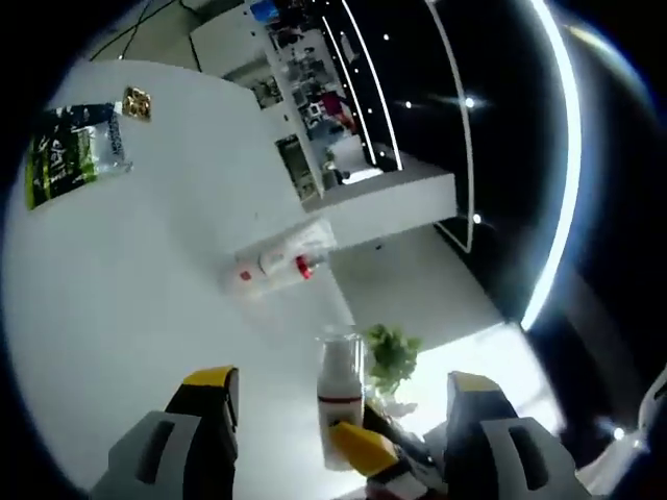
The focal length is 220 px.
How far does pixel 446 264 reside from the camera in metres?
3.177

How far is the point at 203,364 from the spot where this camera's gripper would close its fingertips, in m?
0.201

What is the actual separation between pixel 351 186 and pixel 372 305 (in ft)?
5.425

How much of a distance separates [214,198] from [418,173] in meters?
2.921

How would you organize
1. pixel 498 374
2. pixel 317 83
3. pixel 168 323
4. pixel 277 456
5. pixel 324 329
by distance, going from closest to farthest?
pixel 168 323 < pixel 277 456 < pixel 324 329 < pixel 498 374 < pixel 317 83

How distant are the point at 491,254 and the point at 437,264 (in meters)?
0.884

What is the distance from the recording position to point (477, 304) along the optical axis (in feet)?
8.557

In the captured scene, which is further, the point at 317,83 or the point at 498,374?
the point at 317,83

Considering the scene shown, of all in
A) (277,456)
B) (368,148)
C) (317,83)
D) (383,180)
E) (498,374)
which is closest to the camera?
(277,456)

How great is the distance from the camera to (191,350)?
20.1cm

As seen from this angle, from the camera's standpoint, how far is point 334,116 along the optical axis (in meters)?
4.022

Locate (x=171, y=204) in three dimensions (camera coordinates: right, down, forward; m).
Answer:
(-0.235, -0.092, 0.221)

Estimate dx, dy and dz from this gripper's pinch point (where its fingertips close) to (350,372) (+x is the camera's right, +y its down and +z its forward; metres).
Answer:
(0.006, 0.006, -0.009)

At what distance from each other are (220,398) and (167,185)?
29.7 centimetres

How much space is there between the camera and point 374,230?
288.6 cm

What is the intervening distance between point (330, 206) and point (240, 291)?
2399 mm

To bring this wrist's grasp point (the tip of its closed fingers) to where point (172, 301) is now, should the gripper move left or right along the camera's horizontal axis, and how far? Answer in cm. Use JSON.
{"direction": "left", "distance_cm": 19.6}

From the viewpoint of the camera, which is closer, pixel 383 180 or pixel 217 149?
pixel 217 149

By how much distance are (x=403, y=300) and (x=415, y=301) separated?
162 millimetres

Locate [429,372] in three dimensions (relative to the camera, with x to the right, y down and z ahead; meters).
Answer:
(1.000, 1.174, 2.252)

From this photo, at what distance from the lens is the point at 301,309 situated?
634 millimetres

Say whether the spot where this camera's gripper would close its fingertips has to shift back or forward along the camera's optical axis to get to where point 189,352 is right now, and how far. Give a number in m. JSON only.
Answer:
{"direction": "forward", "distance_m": 0.072}

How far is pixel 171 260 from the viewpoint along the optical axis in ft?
0.687

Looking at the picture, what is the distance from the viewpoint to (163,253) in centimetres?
19.7

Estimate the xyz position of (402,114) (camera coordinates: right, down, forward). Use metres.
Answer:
(1.123, -3.031, 3.330)

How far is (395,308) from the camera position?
291.1 cm
